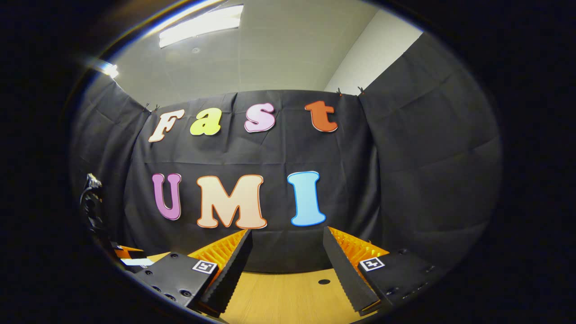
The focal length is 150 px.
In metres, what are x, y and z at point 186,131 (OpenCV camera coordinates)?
(-0.655, -0.248, 0.736)

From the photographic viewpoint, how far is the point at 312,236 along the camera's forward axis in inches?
24.67

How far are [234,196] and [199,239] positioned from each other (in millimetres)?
352

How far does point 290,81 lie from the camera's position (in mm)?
1880

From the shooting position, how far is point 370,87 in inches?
30.33

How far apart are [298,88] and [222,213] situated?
2.305 m

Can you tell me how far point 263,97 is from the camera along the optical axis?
2.863 feet

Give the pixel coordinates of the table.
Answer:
[288, 297]

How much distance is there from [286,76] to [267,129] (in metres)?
1.585

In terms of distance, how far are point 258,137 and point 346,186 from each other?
0.567 m

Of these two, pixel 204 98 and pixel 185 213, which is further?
pixel 204 98

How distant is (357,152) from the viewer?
0.767 m

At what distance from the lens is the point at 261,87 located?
1.968 metres

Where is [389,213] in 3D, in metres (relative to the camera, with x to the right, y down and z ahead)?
(0.574, 0.312, 0.622)

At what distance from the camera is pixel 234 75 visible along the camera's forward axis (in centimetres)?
157.5

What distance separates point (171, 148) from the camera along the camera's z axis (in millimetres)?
676

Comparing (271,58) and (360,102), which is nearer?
(360,102)

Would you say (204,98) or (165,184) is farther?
(204,98)
